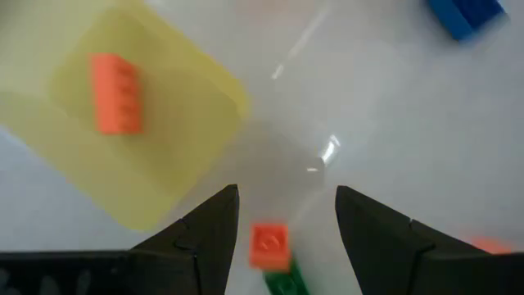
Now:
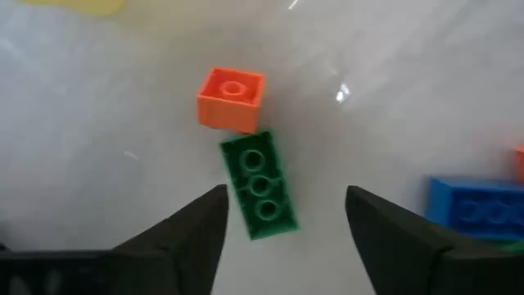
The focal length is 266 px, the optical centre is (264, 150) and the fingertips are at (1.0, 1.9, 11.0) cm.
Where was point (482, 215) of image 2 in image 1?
out of view
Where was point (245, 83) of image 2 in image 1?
[276, 236]
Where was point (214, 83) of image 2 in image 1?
[257, 239]
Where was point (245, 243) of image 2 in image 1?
out of view
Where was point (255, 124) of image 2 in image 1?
[288, 266]
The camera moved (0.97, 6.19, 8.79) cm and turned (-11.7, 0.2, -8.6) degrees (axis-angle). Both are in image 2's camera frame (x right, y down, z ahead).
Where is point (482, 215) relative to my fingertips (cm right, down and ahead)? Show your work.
Match in image 1: out of view, so can't triangulate
Depth by eye: about 15.3 cm
Right of the camera: about 12.7 cm
Down from the camera: about 3.8 cm
Offset = (right, down, depth) - fingertips = (12.7, 3.8, 15.3) - (1.0, 1.9, 11.0) = (11.7, 1.9, 4.3) cm
Is that point where the fingertips would close? no
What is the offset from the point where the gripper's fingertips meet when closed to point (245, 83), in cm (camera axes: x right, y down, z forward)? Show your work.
Match in image 1: (276, 236)
Lens distortion: small
With the camera's turn undone = (276, 236) rotated by (11.7, -0.2, 8.6) degrees = (266, 180)
Parallax in y = 180 - 83 = 97 px
Pixels from centre = 180 - 150 = 30 px
Depth = (focal length * move down - pixels from centre * move ahead) / parallax = (266 * 6.19 - 30 * 8.79) / 97 = (1646.54 - 263.7) / 97 = 1382.84 / 97 = 14.3 cm
Right of the camera = (x - centre x) * depth / focal length = (245 - 264) * 14.3 / 266 = -1.0 cm
Down from the camera = (y - centre y) * depth / focal length = (83 - 150) * 14.3 / 266 = -3.6 cm
Offset = (right, down, depth) - fingertips = (-1.0, -3.6, 14.3) - (1.0, 1.9, 11.0) = (-2.0, -5.5, 3.3) cm
Is that point where the fingertips would close? no
